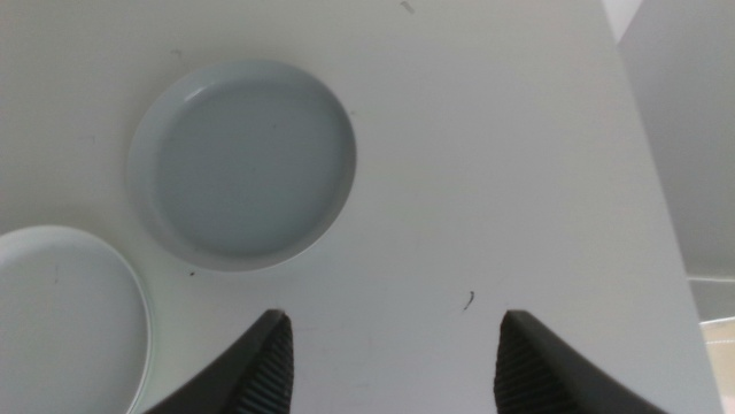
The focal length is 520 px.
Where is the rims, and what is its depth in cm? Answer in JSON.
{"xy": [241, 165], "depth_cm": 43.1}
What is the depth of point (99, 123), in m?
0.46
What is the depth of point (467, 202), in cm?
40.5
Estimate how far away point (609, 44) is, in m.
0.43
